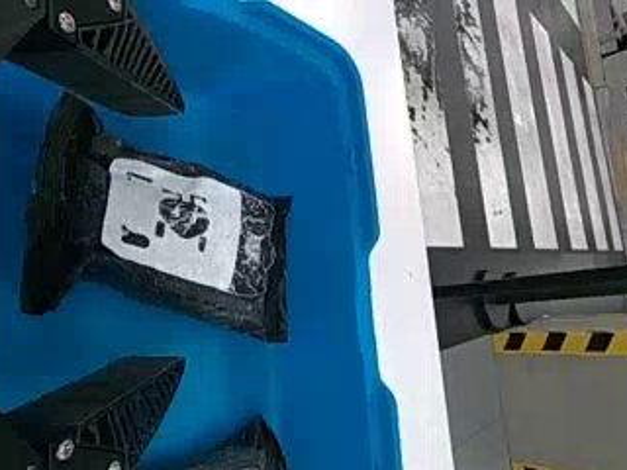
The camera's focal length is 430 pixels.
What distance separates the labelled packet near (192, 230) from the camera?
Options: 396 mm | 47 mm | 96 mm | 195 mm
195 mm
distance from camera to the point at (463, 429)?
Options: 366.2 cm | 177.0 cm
177.0 cm
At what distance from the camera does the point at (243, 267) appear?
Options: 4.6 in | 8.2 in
8.2 in
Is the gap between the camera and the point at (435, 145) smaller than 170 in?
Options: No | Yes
Yes
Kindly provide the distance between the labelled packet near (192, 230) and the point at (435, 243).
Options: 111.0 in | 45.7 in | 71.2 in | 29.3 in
71.2 in
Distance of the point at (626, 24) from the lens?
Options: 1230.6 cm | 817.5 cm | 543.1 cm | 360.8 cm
543.1 cm
